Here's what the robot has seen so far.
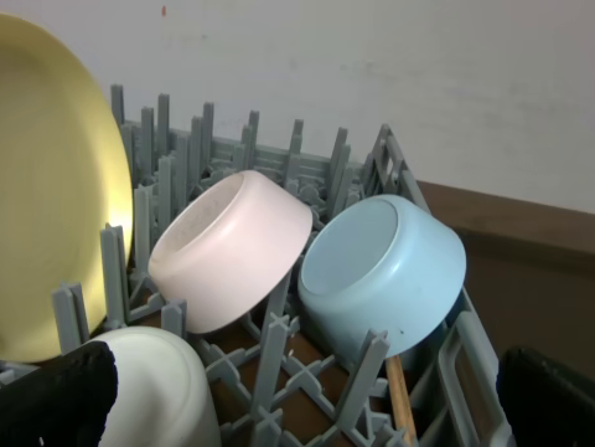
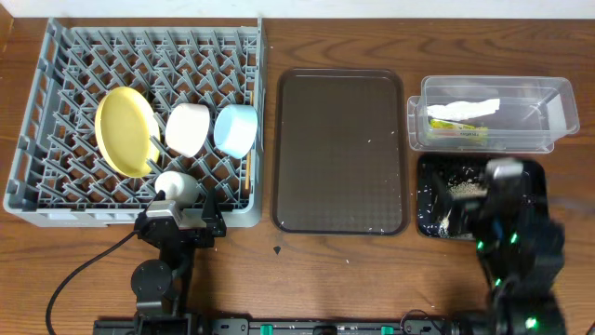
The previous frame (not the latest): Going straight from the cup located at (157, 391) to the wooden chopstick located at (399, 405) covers 16.5 cm.
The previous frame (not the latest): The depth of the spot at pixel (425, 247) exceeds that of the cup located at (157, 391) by 9.4 cm.
